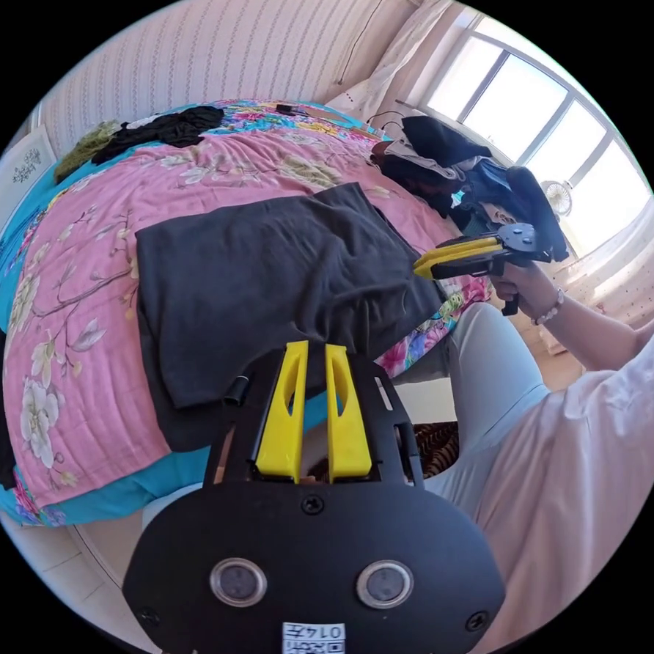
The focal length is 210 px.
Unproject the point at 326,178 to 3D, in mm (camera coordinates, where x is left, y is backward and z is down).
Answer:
(-1, -443, -371)

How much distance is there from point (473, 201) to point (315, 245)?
1.852ft

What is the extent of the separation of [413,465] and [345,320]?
0.730ft

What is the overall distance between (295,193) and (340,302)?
277 millimetres

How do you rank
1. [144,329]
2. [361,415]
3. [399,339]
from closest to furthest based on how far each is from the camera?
[361,415] → [144,329] → [399,339]

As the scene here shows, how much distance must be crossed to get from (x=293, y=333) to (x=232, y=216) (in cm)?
21.6

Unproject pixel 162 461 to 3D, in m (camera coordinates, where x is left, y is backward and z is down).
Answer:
(0.185, -0.152, 0.146)

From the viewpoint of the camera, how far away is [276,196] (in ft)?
1.18

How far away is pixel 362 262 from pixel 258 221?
180 mm

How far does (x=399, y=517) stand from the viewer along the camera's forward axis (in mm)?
38

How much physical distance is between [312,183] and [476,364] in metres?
0.53

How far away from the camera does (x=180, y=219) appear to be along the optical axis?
229 mm

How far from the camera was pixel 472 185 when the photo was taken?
447mm

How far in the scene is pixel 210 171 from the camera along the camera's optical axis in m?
0.35

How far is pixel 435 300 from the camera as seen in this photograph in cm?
35.6

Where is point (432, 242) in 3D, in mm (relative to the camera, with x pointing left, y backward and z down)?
(-250, -432, -203)

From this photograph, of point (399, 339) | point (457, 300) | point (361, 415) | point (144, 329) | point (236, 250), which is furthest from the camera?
point (457, 300)

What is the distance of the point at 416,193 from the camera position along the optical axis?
54.8 centimetres

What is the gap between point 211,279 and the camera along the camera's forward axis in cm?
23.2

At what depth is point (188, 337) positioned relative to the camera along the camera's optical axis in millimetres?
191

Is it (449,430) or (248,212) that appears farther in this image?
(449,430)

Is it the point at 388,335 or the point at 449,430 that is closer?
the point at 388,335

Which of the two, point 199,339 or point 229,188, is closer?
point 199,339
